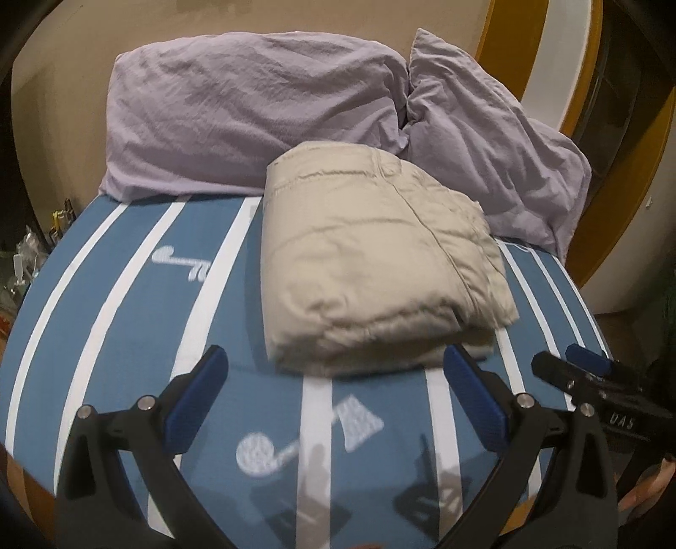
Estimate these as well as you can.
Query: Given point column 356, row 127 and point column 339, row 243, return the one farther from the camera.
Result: Point column 356, row 127.
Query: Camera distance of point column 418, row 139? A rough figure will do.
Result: About 42 cm.
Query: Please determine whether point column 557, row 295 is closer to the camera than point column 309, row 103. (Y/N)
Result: N.
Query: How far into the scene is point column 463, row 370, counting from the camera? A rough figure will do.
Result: About 9 cm.
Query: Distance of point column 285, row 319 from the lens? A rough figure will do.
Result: About 20 cm.
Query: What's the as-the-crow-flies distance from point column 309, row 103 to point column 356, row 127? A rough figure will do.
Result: About 9 cm.
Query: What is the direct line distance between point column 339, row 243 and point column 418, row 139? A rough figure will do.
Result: About 33 cm.
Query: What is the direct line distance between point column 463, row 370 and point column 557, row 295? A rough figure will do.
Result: About 55 cm.
